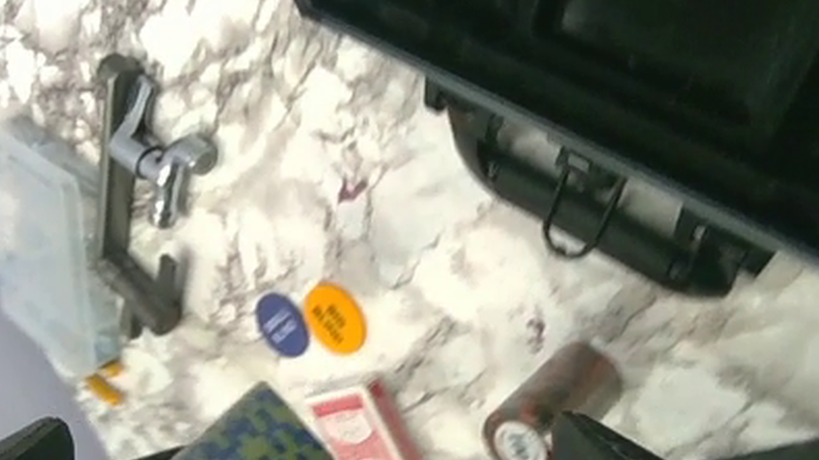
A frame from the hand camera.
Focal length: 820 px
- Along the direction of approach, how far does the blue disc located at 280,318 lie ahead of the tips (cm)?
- about 28.9 cm
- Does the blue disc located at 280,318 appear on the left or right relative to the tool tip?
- left
